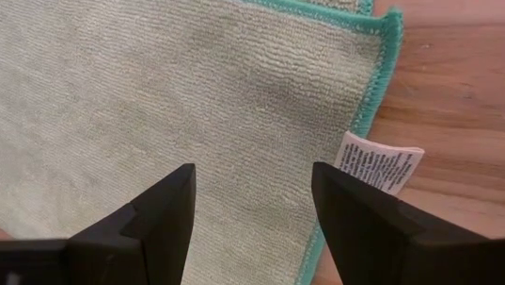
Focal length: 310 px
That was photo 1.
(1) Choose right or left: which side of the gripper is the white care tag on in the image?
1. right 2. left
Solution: 1.
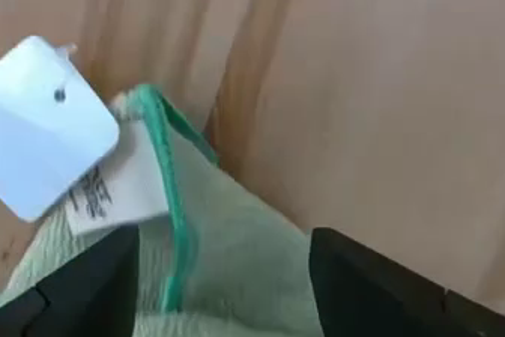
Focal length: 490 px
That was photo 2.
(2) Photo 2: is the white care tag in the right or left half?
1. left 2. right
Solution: 1.
